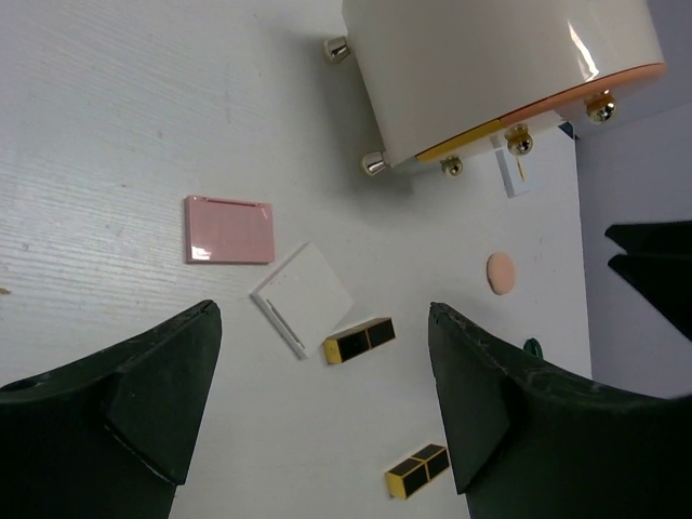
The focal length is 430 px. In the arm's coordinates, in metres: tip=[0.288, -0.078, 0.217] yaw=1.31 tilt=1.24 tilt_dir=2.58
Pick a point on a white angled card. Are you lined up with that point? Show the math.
White angled card: pixel (304, 297)
Spot straight below the gripper: (146, 338)
Error right in the image ≈ 0.126 m
Error up in the image ≈ 0.041 m
Image right, in the arm's axes = (cos(yaw), sin(yaw)) = (cos(1.31), sin(1.31)) = (0.258, 0.966)
Image up, in the arm's axes = (-sin(yaw), cos(yaw)) = (-0.966, 0.258)
Move = error right × image right + error up × image up = 0.126 × (0.258, 0.966) + 0.041 × (-0.966, 0.258) = (-0.007, 0.132) m
Target = tip + move = (0.288, -0.078) + (-0.007, 0.132) = (0.281, 0.054) m
Distance to move = √((-0.007)² + 0.132²) = 0.132 m
Lined up (within 0.02 m)? 0.132 ≥ 0.02, so no
